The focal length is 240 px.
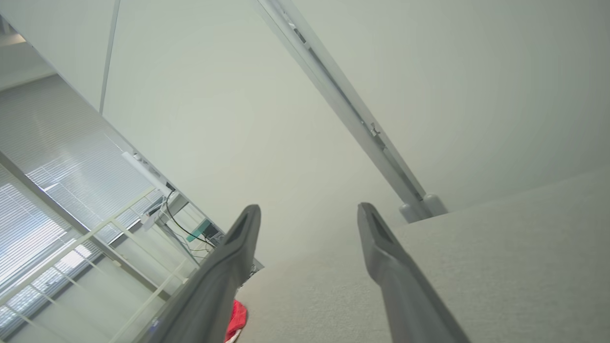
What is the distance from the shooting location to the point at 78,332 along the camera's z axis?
5.632ft

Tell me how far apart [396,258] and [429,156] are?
1.947 feet

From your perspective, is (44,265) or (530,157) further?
(44,265)

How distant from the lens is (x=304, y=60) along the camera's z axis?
0.589 meters

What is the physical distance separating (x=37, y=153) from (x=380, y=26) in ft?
8.579

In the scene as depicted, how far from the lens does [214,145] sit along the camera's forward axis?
89.4 cm

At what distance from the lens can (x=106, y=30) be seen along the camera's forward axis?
0.790 m

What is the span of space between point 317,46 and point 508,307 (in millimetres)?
567

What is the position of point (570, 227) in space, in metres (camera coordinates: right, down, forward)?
(0.275, 0.058, 0.232)

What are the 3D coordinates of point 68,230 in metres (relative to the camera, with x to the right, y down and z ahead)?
(-1.887, 0.469, 1.848)

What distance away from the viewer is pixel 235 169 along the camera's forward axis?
0.923m

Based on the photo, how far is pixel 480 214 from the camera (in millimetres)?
333

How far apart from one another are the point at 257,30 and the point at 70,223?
2289 mm

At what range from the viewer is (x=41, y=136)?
6.130 ft

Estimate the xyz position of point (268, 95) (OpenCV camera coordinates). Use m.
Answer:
(-0.099, -0.207, 0.677)

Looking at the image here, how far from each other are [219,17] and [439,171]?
2.181ft

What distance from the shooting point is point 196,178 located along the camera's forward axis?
3.531ft

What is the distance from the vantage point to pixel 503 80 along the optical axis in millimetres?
449

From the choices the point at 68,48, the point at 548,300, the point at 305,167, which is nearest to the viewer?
the point at 548,300

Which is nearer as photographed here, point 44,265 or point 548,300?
point 548,300

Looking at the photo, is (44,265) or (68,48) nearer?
(68,48)

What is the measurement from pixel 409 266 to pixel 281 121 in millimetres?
668

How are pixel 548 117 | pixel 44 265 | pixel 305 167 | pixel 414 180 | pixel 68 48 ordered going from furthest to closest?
pixel 44 265, pixel 68 48, pixel 305 167, pixel 414 180, pixel 548 117
